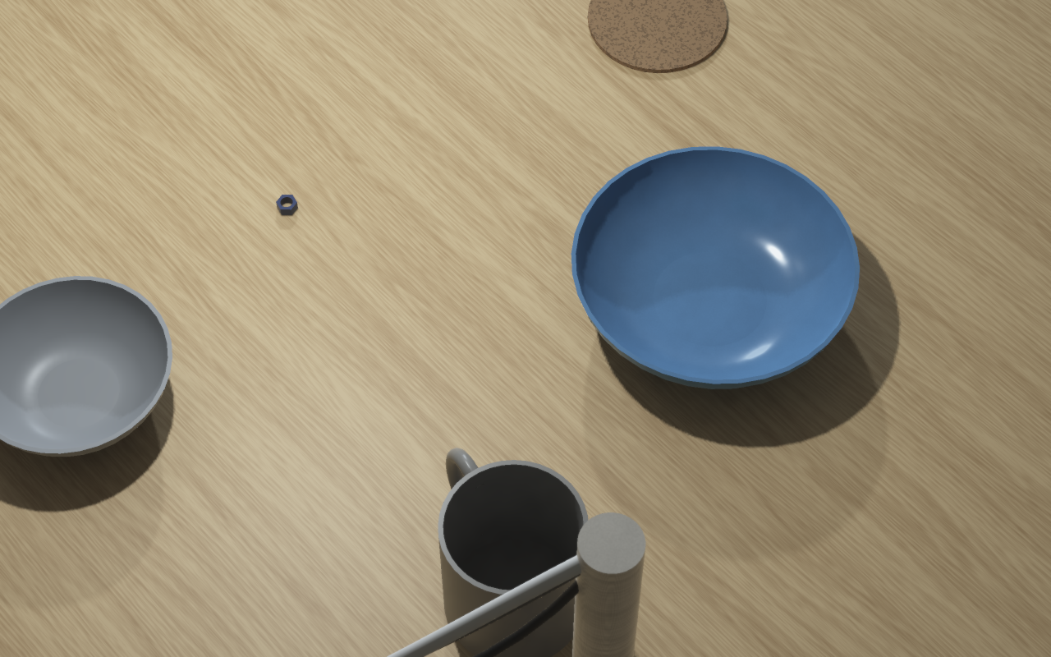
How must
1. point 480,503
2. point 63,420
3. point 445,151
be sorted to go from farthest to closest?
point 445,151 → point 63,420 → point 480,503

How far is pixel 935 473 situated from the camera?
1.309 meters

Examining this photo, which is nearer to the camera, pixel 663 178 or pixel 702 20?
pixel 663 178

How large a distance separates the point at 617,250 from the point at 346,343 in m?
0.194

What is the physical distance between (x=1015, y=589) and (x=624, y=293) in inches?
12.63

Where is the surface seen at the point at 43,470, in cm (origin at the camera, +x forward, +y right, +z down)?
(131.1, -31.1, 9.2)

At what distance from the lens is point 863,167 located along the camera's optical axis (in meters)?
1.442

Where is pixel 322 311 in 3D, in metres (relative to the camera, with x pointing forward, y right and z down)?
(1.376, -0.137, -0.011)

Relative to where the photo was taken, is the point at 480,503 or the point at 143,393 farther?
the point at 143,393

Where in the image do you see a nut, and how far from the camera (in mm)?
[284, 200], 1423 mm

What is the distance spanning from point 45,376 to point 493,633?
0.363 meters

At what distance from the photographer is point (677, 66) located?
58.52 inches

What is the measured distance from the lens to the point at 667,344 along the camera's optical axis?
4.450 ft

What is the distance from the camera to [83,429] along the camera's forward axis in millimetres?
1323

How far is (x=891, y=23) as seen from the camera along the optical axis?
1.514 m

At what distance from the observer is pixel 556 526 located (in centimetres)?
124.5

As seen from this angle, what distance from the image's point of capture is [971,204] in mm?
1424

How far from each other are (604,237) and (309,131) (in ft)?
0.778

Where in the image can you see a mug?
[507, 546]
